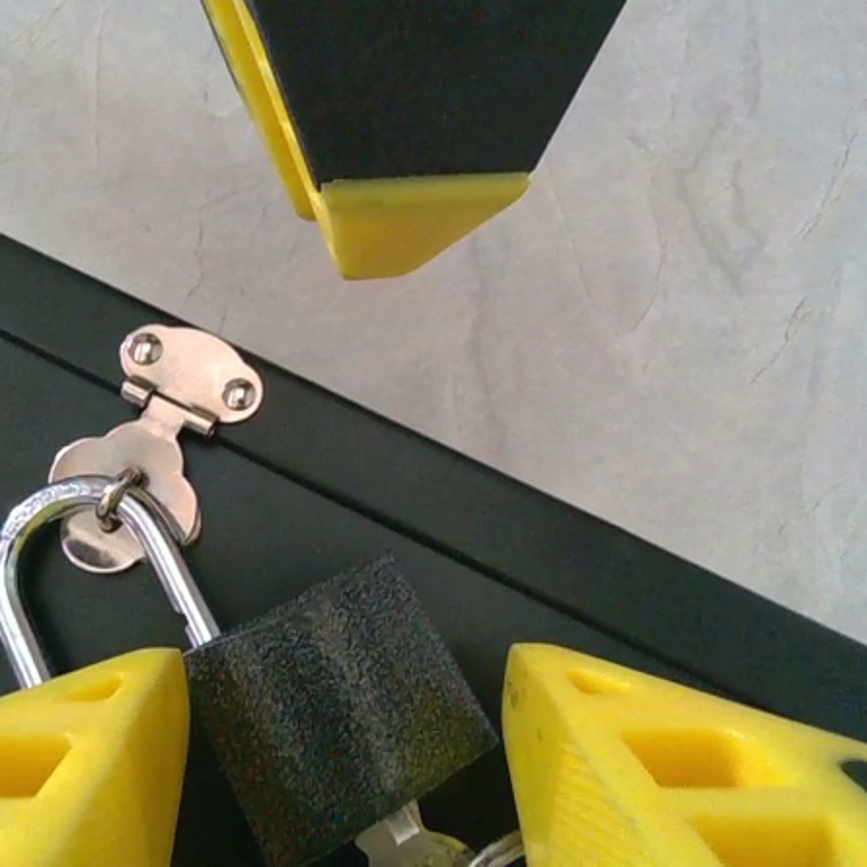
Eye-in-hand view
up-down alignment to the hasp at <152, 441>, tool frame (millimetres): 18 up
forward distance from the fingertips along the gripper's pointing direction to the hasp at <152, 441> (millimetres): 29
end effector lateral offset to the hasp at <152, 441> (millimetres): 28 left
L/R offset from the fingertips to the padlock at <254, 682> (millimetres): 11 left
the padlock at <254, 682> z-depth (millimetres): 95
